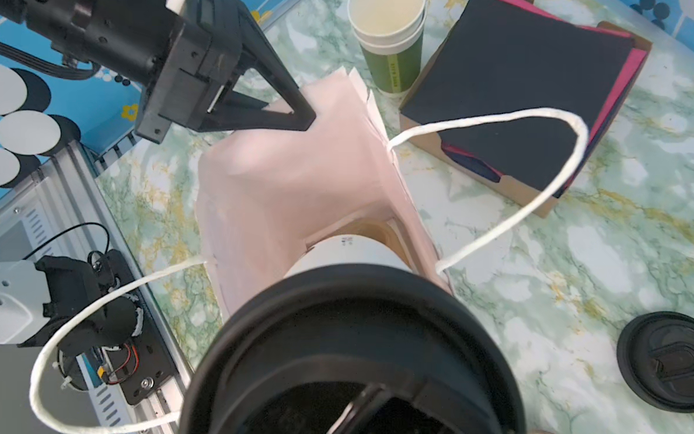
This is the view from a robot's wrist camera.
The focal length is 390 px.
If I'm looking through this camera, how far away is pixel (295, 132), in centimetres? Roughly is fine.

30 cm

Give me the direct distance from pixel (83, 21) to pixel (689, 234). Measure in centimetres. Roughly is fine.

57 cm

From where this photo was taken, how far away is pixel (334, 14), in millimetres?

622 mm

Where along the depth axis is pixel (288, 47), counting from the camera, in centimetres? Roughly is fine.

62 cm

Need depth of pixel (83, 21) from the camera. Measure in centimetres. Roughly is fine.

19 cm

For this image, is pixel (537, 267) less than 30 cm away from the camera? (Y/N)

N

